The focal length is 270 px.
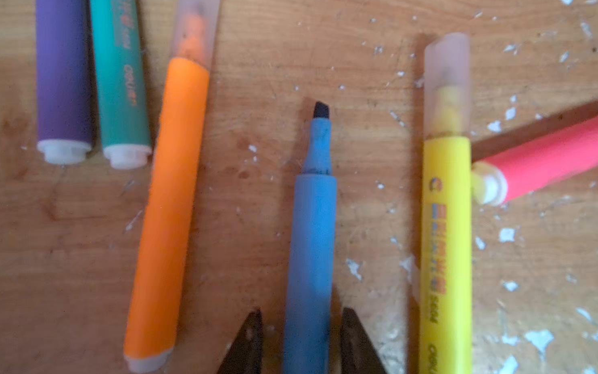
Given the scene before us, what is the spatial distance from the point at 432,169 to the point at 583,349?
0.08 meters

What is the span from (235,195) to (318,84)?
5.3cm

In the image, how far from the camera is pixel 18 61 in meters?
0.11

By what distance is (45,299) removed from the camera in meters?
0.10

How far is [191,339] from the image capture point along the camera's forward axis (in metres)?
0.10

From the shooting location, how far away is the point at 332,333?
0.333 feet

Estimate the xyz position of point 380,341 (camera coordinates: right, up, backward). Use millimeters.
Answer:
(29, -51, -101)

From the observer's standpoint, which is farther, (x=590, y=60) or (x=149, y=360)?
(x=590, y=60)

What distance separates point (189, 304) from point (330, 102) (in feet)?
0.29

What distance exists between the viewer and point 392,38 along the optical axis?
0.11m

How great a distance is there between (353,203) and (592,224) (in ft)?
0.30

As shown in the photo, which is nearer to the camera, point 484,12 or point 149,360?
point 149,360

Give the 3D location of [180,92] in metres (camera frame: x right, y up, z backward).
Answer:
(-0.042, 0.032, -0.095)

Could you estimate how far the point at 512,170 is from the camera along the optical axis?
9.3cm

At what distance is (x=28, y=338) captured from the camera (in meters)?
0.10

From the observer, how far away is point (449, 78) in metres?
0.10
